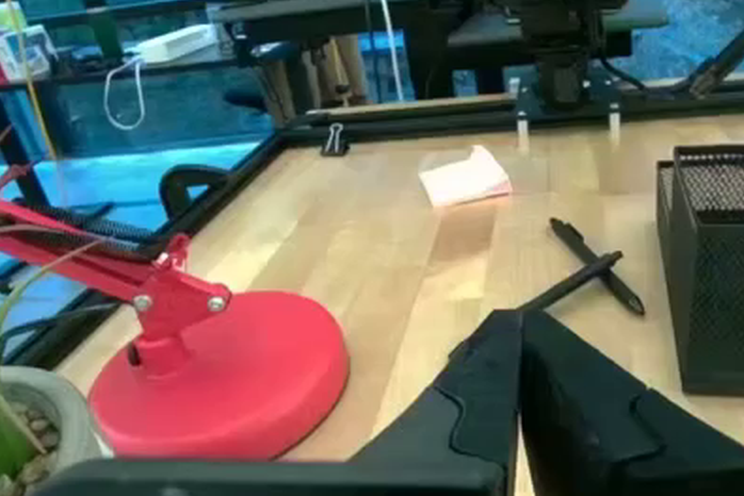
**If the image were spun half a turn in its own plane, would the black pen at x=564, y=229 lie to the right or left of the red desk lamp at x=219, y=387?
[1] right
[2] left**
[2] left

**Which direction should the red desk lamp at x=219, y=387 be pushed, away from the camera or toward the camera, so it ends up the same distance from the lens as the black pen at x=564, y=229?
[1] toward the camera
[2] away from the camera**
[2] away from the camera

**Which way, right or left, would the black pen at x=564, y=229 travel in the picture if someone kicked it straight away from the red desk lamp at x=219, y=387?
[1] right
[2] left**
[1] right

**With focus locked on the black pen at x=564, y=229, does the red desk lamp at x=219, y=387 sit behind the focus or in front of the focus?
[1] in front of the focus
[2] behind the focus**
[1] in front of the focus

